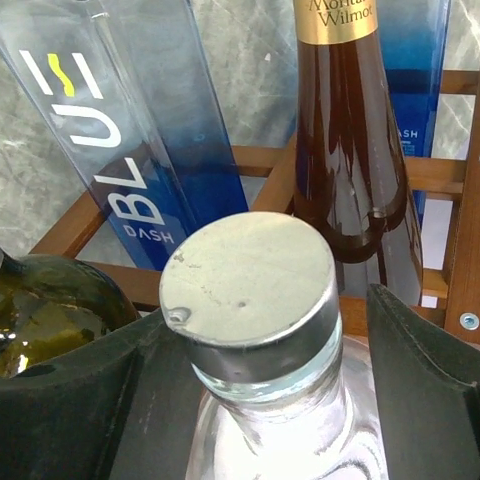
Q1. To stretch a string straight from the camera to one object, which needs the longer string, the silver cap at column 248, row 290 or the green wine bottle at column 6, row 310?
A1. The green wine bottle

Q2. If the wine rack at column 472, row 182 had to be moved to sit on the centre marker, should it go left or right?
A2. Left

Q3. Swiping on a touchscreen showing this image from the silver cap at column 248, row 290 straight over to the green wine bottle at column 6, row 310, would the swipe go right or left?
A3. Left

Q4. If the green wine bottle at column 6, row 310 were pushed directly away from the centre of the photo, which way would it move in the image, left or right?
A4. Left

